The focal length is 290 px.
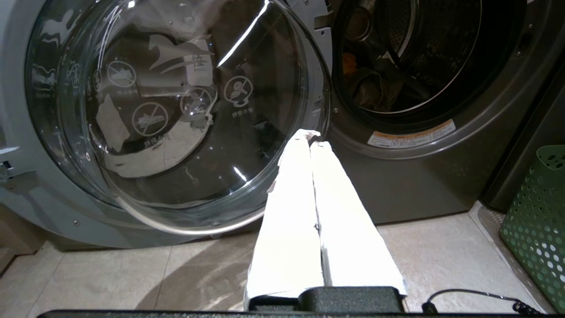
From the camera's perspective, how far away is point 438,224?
967 mm

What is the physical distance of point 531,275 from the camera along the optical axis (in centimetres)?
78.5

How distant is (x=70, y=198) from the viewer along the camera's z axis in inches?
15.48

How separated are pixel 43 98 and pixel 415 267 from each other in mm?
935

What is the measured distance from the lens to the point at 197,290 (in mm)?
819

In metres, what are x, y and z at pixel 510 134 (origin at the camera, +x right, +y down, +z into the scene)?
(0.639, -0.071, 0.785)

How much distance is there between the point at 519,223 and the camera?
0.82 metres

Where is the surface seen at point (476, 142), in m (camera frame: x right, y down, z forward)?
(0.538, -0.050, 0.780)

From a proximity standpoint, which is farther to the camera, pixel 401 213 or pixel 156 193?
pixel 401 213

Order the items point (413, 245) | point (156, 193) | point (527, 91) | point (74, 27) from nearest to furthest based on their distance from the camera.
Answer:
point (74, 27) → point (156, 193) → point (527, 91) → point (413, 245)

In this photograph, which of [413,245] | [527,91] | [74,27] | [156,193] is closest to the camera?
[74,27]

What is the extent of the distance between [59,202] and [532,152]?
1127 millimetres

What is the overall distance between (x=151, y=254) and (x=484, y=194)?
112.6 cm

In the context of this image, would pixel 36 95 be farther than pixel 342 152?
No

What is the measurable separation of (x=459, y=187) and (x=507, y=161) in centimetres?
16.8

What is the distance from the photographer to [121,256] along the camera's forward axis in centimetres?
92.4

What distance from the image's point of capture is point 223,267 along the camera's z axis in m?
0.87

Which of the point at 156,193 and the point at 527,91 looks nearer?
the point at 156,193

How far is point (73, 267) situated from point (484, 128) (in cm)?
126.5

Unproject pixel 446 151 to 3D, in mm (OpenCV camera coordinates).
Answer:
(459, -25, 784)

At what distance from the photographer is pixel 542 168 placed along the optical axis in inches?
28.67

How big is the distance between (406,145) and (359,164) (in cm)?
13.9

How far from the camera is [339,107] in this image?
707mm
